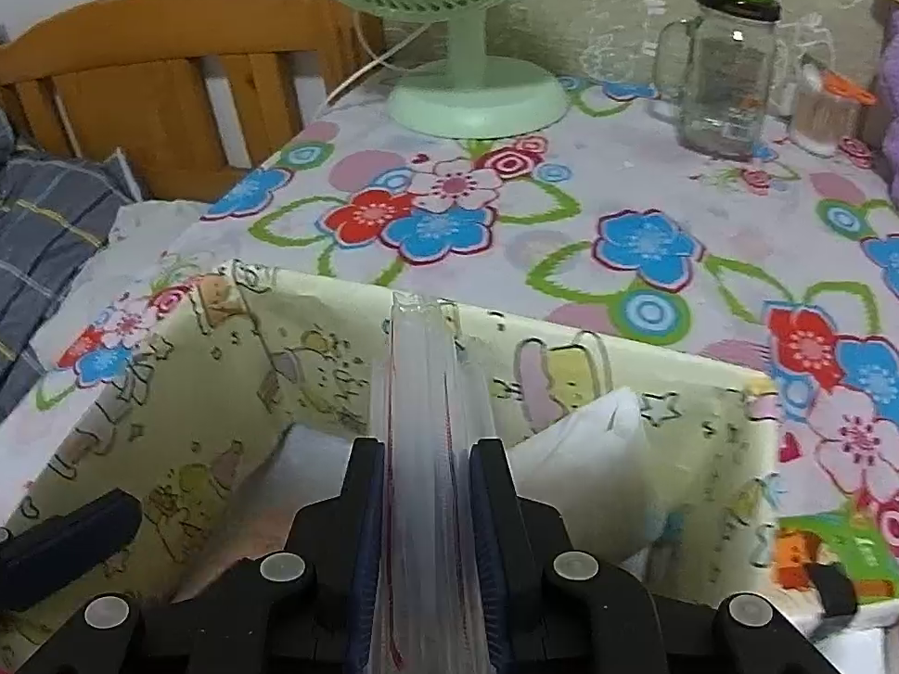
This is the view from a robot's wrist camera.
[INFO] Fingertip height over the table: 0.107m
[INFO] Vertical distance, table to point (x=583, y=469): 0.088m
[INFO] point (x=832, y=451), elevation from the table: 0.000m
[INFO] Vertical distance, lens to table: 0.223m
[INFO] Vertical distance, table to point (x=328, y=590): 0.144m
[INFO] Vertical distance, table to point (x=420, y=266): 0.000m
